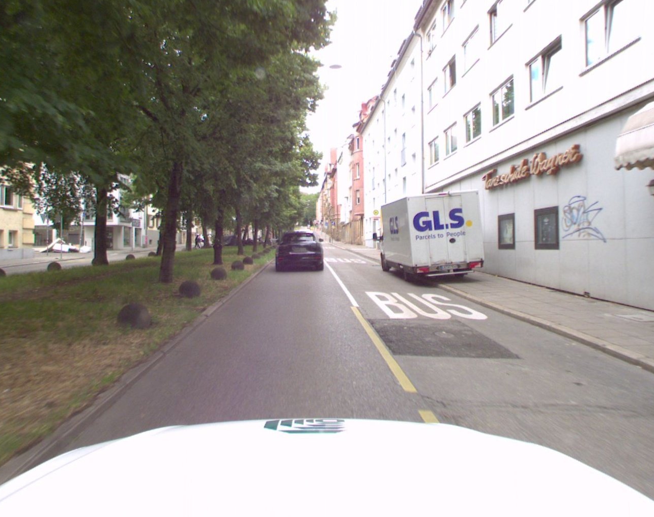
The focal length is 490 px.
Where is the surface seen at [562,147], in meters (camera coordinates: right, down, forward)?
(5.79, -2.75, 12.51)

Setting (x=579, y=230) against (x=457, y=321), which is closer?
(x=457, y=321)

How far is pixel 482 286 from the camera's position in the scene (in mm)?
14516

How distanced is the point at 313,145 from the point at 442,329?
2861cm

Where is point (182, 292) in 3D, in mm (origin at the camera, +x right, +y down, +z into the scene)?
(-3238, 725, 10834)

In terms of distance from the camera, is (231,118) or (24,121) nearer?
(24,121)

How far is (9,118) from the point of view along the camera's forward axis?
3851 millimetres

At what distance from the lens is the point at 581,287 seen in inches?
468

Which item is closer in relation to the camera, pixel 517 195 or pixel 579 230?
pixel 579 230

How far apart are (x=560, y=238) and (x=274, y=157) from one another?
1342cm

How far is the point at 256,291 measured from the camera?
1345 cm

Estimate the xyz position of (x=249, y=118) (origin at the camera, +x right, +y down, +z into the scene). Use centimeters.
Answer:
(-177, -311, 1084)

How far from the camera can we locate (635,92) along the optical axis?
31.3 ft

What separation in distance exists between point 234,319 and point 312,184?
26.5m

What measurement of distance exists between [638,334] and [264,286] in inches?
386

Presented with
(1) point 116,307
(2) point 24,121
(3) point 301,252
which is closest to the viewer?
(2) point 24,121

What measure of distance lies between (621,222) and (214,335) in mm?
8395

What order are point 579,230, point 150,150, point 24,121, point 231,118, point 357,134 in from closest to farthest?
point 24,121 < point 231,118 < point 579,230 < point 150,150 < point 357,134

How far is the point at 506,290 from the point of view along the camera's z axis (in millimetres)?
13287

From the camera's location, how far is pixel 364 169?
5377 cm

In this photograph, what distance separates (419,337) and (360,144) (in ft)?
174

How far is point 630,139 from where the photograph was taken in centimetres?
849

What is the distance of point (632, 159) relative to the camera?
8.41 meters
